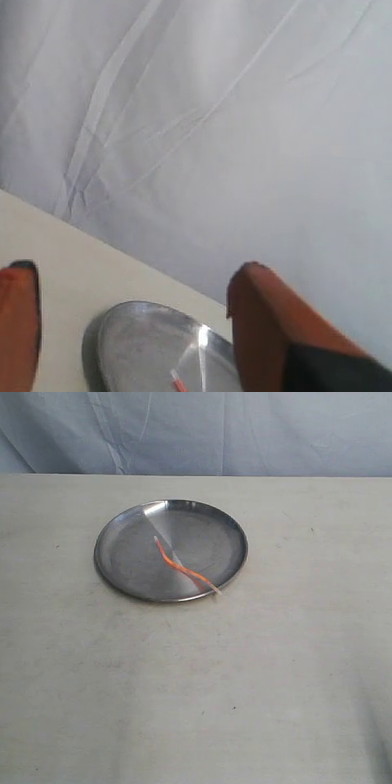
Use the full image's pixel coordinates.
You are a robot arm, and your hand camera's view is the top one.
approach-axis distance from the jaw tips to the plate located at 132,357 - 0.299 m
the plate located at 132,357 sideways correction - 0.005 m to the left
